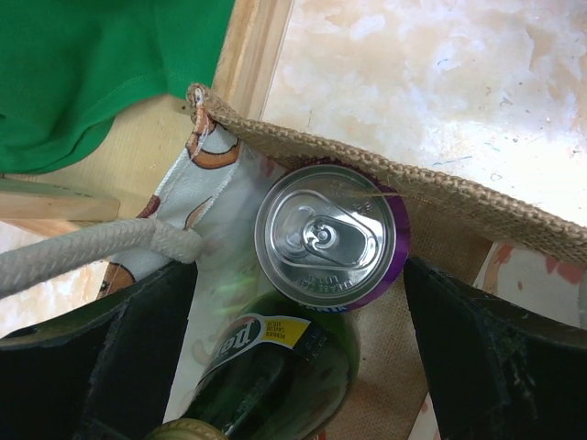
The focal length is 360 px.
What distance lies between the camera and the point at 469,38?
22.9cm

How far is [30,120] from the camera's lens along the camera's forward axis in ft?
0.820

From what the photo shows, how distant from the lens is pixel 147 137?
0.280m

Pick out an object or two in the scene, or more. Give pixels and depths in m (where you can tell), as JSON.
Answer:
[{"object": "green glass bottle", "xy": [275, 367]}, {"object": "purple-rimmed silver can", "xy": [331, 237], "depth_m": 0.129}]

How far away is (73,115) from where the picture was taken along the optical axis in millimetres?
273

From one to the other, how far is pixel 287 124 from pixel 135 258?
0.567ft

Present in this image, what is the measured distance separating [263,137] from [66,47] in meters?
0.217

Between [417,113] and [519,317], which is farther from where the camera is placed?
[417,113]

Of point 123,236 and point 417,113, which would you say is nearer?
point 123,236

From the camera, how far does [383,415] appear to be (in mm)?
234

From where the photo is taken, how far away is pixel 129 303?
3.76 inches

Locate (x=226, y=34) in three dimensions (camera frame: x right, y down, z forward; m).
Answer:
(-0.044, -0.113, 0.215)

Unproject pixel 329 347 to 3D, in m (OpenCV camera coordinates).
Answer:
(0.014, 0.056, 0.157)

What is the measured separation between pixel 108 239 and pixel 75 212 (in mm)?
188

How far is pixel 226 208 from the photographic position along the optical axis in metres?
0.133

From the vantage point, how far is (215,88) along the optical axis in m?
0.215

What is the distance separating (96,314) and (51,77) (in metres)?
0.230

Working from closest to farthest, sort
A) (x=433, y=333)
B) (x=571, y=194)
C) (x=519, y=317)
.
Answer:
(x=519, y=317) < (x=433, y=333) < (x=571, y=194)
